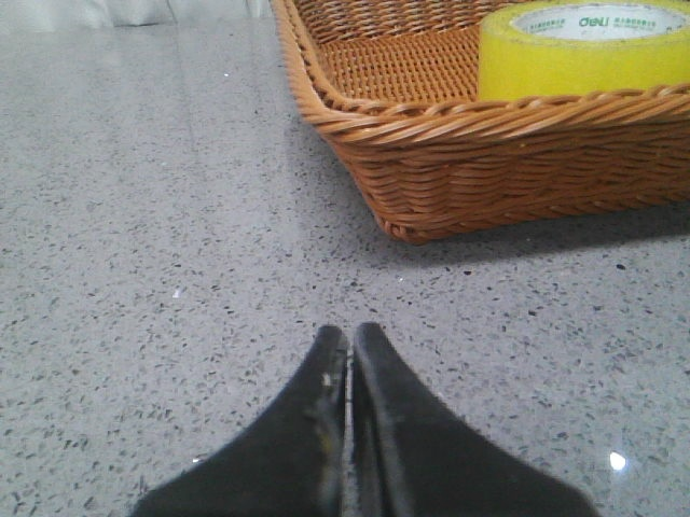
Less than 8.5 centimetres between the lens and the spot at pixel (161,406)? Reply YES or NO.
NO
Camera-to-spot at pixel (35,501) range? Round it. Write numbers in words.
fourteen centimetres
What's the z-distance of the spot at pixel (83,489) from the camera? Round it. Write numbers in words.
fourteen centimetres
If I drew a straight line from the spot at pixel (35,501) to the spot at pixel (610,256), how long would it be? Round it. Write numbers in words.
twenty-one centimetres
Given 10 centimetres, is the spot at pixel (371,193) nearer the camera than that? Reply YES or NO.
NO
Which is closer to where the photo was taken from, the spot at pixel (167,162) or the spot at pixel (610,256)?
the spot at pixel (610,256)
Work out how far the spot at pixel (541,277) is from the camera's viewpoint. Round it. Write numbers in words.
twenty-one centimetres
